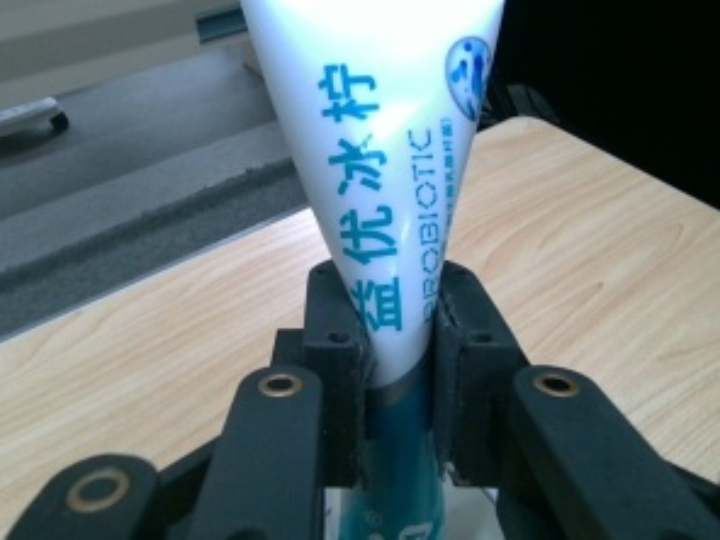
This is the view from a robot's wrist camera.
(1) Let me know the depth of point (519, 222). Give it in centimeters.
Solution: ~39.9 centimeters.
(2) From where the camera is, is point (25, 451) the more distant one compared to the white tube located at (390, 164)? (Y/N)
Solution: Y.
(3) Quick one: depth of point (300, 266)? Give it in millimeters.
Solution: ~364 millimeters.
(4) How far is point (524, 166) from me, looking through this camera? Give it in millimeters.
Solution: ~449 millimeters.
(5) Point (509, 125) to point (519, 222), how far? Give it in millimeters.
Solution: ~139 millimeters.
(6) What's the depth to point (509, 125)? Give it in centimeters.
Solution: ~49.5 centimeters.
